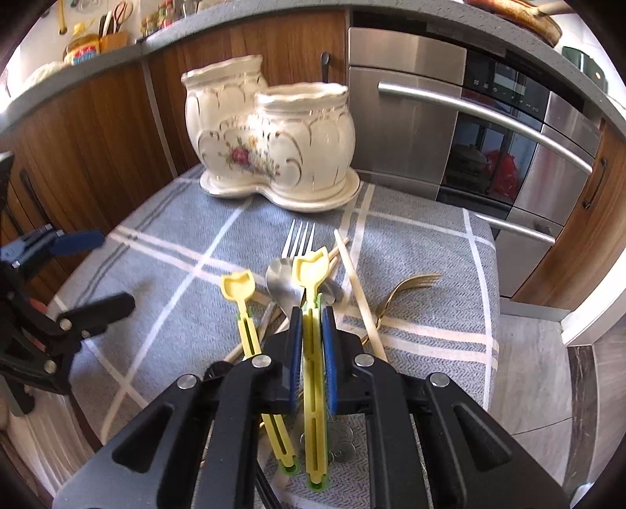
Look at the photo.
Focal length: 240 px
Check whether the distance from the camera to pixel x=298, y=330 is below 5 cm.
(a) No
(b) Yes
(a)
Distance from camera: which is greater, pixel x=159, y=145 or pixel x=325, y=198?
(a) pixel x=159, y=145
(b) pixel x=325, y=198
(a)
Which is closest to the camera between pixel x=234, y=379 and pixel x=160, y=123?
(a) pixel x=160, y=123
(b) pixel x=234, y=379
(b)
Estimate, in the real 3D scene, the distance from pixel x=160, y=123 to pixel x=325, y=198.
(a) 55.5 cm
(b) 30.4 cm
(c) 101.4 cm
(a)
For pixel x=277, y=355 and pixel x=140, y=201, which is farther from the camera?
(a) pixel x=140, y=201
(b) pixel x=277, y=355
(a)
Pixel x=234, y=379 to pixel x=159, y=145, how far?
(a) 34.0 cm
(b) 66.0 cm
(b)
